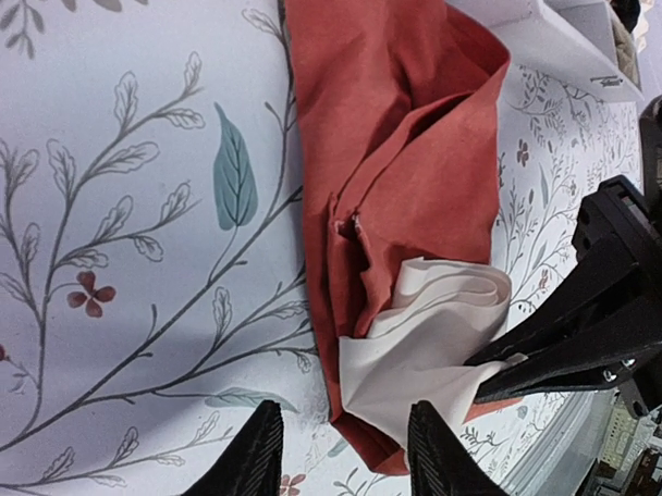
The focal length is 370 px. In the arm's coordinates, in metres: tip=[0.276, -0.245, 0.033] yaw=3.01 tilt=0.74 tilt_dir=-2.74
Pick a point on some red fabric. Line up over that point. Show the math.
Red fabric: pixel (400, 74)
Going straight down, the gripper lands at: (290, 376)
Offset right in the picture ≈ 0.042 m
Offset up in the picture ≈ 0.104 m
Picture right, in the arm's axes = (cos(yaw), sin(yaw)) = (cos(3.01), sin(3.01)) = (-0.991, 0.131)
Picture up, in the arm's axes = (-sin(yaw), cos(yaw)) = (-0.131, -0.991)
Move = offset right × picture right + offset up × picture up = 0.042 × (-0.991, 0.131) + 0.104 × (-0.131, -0.991) = (-0.055, -0.098) m
Goal = tip + move = (0.276, -0.245) + (-0.055, -0.098) = (0.221, -0.343) m
Distance to move = √((-0.055)² + (-0.098)²) = 0.112 m
Lined up to begin with (within 0.02 m)? 0.112 ≥ 0.02, so no
